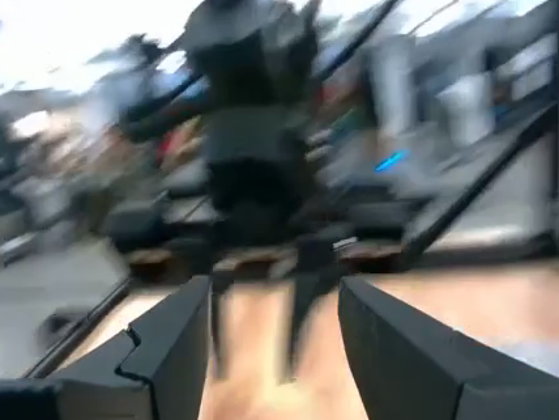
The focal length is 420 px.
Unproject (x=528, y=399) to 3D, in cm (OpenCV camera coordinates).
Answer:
(2.7, 2.1, 4.9)

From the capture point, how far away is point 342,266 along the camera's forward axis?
24.6cm

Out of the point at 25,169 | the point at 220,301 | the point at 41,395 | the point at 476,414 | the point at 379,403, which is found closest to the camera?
the point at 41,395

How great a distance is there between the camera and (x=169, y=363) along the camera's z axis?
0.207ft

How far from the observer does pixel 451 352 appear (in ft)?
0.223

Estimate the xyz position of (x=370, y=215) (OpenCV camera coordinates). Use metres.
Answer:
(0.051, 0.003, 0.249)

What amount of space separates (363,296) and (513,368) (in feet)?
0.109

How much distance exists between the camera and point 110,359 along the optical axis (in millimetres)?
61

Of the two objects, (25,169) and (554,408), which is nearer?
(554,408)

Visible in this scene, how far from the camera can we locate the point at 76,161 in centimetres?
341.5

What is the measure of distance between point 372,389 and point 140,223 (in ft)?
0.626

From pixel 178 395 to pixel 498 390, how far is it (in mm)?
47

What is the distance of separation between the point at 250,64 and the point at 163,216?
99 mm

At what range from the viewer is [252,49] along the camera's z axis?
0.224 m

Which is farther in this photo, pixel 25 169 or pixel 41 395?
pixel 25 169

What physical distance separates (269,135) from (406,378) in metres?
0.173

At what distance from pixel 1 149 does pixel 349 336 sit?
3.970 m

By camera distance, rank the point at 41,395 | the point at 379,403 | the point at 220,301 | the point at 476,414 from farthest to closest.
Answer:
the point at 220,301
the point at 379,403
the point at 476,414
the point at 41,395

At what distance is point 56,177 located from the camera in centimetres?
339.7

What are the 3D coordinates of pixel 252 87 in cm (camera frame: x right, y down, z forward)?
(-1.5, -6.6, 22.8)

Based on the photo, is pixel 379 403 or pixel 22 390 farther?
pixel 379 403

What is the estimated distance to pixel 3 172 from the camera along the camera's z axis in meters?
3.298

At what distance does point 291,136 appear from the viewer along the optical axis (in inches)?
9.12
